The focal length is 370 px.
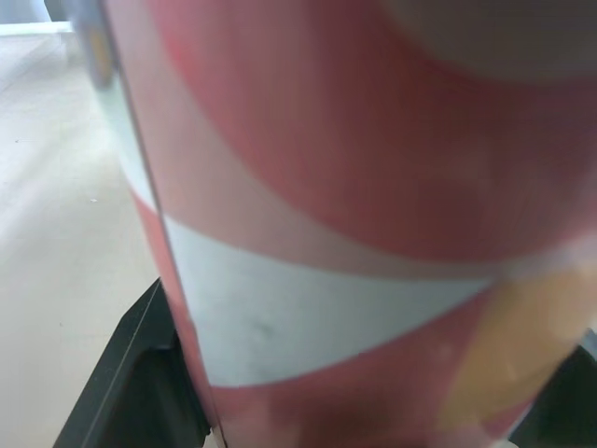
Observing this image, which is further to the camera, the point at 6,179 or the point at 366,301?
the point at 6,179

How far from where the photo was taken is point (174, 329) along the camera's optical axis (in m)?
0.066

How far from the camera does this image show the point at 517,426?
70 millimetres

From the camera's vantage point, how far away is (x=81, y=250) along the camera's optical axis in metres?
0.138

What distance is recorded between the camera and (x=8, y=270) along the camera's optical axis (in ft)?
0.422

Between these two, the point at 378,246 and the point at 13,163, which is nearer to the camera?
the point at 378,246

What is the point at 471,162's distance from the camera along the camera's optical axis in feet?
0.154

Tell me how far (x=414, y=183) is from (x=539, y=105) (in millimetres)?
18

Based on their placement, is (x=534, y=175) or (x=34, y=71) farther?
(x=34, y=71)

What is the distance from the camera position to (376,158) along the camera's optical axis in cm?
4.7

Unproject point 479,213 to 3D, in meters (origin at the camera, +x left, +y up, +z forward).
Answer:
(-0.024, 0.001, 0.050)

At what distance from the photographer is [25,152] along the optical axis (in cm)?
19.5

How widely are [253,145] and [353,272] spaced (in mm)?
22

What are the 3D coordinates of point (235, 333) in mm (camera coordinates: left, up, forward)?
(11, -18, 60)

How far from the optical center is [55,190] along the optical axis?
0.169 metres

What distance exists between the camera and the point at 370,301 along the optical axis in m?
0.054

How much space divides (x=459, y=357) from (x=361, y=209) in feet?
0.104

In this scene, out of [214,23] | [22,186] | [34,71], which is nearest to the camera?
[214,23]

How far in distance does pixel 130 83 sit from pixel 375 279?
0.045 metres

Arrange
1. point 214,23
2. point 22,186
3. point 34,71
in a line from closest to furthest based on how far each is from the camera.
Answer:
point 214,23
point 22,186
point 34,71

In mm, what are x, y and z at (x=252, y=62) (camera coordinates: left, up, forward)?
(6, 19, 44)

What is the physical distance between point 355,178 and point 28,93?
302 mm
